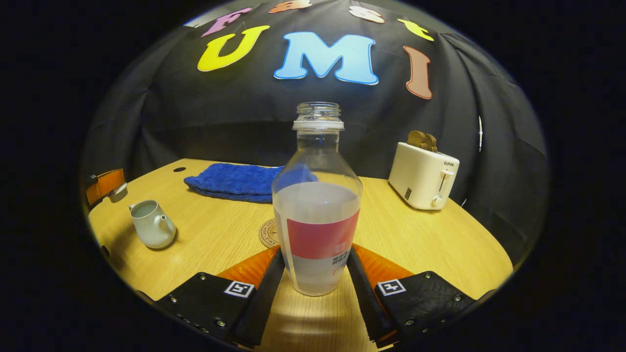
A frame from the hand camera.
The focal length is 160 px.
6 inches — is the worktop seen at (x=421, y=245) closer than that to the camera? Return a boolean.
false
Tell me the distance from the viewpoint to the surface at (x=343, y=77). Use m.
about 0.414 meters
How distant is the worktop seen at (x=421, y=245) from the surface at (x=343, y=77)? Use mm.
about 565 millimeters
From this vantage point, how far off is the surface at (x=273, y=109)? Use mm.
about 479 millimeters
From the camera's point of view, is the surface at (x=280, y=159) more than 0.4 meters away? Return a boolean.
true
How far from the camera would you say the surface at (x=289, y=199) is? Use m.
about 0.079 meters
